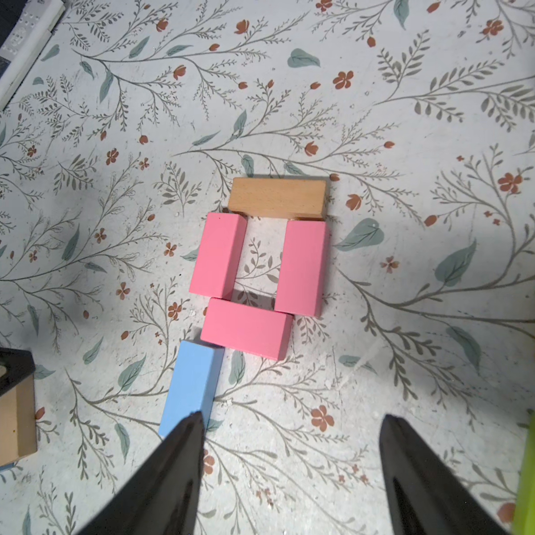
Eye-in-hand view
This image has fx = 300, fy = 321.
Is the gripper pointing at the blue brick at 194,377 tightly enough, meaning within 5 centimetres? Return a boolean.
false
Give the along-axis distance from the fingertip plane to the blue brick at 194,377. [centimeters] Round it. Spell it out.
nine centimetres
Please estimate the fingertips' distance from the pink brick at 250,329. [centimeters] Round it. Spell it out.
eleven centimetres
